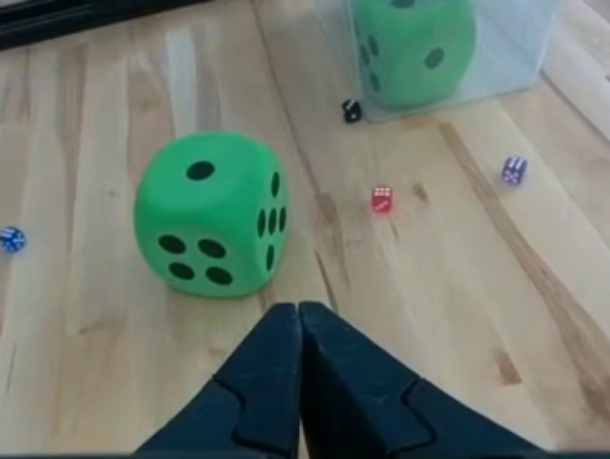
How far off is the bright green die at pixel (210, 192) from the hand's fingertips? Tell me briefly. 242 millimetres from the fingertips.
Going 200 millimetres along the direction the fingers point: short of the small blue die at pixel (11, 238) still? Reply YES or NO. YES.
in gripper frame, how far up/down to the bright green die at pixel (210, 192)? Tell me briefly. Shift 44 millimetres down.
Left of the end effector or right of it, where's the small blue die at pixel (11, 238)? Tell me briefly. Should be left.
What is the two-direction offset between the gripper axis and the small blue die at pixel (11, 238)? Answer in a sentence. It's 194 millimetres left and 108 millimetres down in the gripper's frame.
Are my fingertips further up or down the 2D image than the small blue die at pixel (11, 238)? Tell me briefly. The fingertips are further down in the 2D image.
